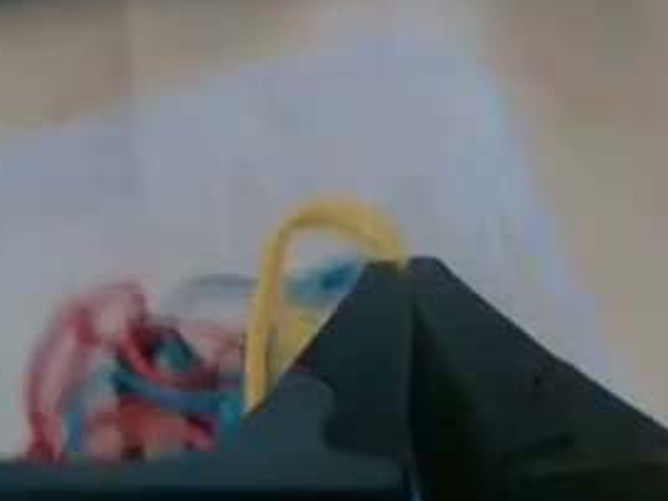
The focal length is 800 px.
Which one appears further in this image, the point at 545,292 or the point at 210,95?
the point at 210,95

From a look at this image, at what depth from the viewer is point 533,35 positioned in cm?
27.7

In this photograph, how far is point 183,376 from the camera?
19.9 centimetres

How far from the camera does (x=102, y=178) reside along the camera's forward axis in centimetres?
26.4

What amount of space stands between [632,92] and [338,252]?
0.368 feet

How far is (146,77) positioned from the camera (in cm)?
28.3

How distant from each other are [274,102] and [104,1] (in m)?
0.088

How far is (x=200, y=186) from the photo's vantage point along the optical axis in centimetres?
26.0

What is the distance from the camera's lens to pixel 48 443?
21.4 centimetres

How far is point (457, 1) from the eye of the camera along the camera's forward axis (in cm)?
28.7

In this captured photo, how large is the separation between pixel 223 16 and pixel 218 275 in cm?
10.6

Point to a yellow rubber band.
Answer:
(316, 245)

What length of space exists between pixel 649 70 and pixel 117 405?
199 millimetres

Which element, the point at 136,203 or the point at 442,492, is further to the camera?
the point at 136,203

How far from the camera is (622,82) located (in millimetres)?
265

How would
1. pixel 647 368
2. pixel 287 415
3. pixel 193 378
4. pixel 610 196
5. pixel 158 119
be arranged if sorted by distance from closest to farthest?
pixel 287 415 → pixel 193 378 → pixel 647 368 → pixel 610 196 → pixel 158 119

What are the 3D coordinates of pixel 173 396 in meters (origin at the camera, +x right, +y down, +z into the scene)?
(-0.039, 0.035, 0.195)

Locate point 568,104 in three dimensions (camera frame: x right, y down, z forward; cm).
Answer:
(7.7, -4.8, 26.2)
